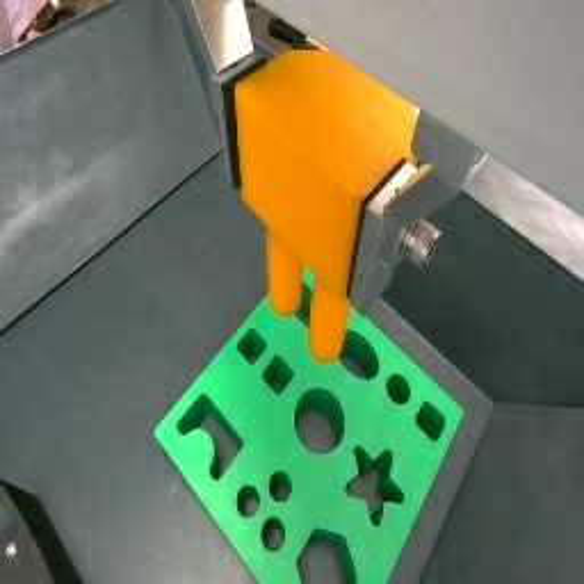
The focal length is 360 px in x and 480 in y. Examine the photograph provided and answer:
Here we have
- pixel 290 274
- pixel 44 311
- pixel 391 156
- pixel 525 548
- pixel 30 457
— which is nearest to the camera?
pixel 391 156

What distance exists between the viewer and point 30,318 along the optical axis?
0.457m

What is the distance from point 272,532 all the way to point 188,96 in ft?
1.602

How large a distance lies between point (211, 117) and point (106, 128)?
0.163 metres

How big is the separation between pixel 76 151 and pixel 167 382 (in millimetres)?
273

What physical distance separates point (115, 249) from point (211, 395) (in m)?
0.250

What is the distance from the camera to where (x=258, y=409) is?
369 millimetres

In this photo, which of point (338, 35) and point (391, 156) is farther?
point (391, 156)

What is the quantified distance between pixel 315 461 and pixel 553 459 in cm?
23.5

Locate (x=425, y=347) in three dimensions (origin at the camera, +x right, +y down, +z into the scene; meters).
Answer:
(0.183, 0.055, 0.463)

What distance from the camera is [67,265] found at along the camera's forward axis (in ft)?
1.568

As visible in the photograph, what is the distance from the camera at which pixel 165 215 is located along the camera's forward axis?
0.541 meters

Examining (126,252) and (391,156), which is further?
(126,252)

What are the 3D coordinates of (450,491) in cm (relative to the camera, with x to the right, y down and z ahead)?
(18.3, 16.6, 39.1)

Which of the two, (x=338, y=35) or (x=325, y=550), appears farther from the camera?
(x=325, y=550)

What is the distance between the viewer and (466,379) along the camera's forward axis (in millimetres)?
448

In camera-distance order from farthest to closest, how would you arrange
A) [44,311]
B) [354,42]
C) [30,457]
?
[44,311], [30,457], [354,42]

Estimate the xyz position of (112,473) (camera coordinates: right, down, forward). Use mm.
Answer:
(-187, 148, 382)

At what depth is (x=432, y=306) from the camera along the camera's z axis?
1.449ft

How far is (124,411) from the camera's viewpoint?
0.411 m

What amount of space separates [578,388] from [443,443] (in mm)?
143

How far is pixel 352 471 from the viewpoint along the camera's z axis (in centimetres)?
34.7

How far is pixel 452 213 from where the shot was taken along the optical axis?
37.7 cm
